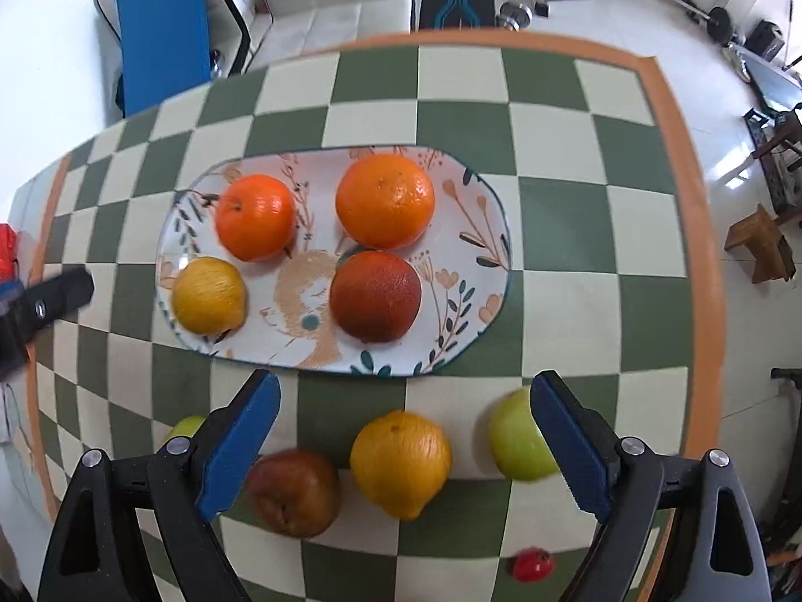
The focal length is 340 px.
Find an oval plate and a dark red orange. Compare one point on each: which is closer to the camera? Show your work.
Oval plate: pixel (478, 231), depth ≈ 22.7 cm
Dark red orange: pixel (376, 295), depth ≈ 18.5 cm
Comparison: 18.5 < 22.7
Answer: dark red orange
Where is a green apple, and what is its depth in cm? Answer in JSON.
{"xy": [516, 437], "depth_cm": 17.8}
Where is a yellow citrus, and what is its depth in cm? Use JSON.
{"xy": [208, 295], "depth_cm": 19.3}
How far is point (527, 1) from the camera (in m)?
1.195
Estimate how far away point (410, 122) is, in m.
0.268
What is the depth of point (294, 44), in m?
0.692
